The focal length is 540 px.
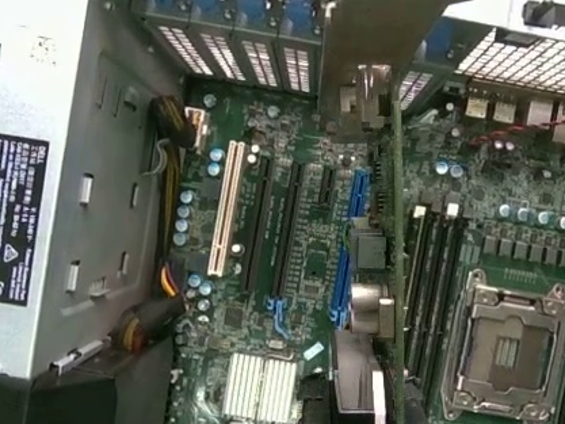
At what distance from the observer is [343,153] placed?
349mm

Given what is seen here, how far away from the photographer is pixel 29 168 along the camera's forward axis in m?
0.213

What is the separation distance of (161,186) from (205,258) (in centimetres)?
5.3

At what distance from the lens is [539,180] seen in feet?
1.114

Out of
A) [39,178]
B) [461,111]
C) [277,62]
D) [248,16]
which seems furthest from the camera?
[461,111]

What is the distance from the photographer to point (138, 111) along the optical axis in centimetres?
28.7

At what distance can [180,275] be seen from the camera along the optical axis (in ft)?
1.137

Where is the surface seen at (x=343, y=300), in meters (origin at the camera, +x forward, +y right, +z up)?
(0.341, 0.040, -0.057)

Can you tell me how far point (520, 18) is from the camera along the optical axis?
19.8 cm

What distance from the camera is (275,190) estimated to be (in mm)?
351

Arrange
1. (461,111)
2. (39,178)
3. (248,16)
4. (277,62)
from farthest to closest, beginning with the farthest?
1. (461,111)
2. (277,62)
3. (248,16)
4. (39,178)

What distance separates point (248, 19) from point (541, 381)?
0.941 feet

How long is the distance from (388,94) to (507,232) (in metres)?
0.256

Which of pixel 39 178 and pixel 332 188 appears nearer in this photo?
pixel 39 178

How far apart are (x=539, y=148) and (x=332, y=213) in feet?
0.467

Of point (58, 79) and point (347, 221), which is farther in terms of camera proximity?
point (347, 221)

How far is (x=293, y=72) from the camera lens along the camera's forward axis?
11.85 inches

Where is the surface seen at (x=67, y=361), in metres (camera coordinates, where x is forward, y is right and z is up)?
(0.239, -0.094, -0.066)

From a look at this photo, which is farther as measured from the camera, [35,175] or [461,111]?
[461,111]

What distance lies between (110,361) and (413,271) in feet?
0.624

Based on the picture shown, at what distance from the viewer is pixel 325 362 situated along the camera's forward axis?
13.57 inches

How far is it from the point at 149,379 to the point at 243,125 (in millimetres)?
167

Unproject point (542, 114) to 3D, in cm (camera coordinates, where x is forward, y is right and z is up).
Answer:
(31.3, 15.7, 5.9)
